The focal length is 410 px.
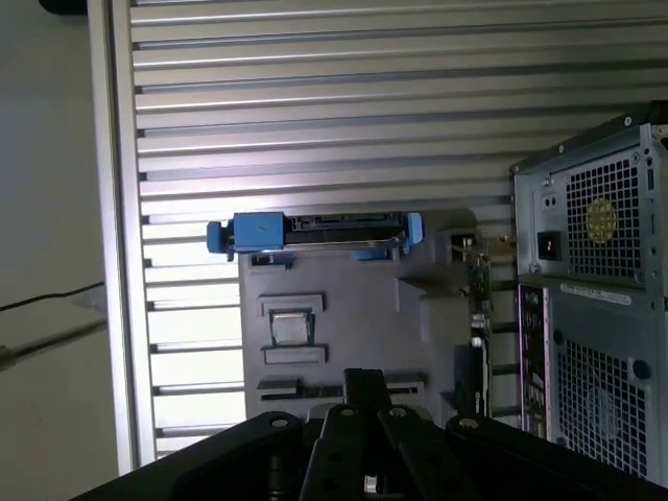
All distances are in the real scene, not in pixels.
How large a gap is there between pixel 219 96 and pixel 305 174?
0.349 ft

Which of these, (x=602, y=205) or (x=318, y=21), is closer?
(x=602, y=205)

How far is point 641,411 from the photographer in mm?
231

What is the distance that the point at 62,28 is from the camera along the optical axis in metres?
1.183

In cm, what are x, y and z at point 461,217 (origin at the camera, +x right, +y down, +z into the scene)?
(11.6, -3.4, 37.5)

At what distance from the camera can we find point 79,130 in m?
1.186

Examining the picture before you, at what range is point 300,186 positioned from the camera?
0.378m

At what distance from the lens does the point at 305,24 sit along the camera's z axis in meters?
0.375

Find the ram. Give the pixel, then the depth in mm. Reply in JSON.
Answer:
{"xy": [297, 391], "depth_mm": 359}

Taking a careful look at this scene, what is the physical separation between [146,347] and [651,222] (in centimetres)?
39.0

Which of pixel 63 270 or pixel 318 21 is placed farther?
pixel 63 270

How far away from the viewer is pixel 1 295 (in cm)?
119.0

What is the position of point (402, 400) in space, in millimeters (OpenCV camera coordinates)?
(61, 130, 368)

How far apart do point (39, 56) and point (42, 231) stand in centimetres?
50.5

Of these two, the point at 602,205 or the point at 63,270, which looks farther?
the point at 63,270

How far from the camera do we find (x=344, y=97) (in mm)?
376

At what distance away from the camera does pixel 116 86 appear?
0.381 m

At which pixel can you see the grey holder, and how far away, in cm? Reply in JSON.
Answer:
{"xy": [343, 308], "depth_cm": 37.1}
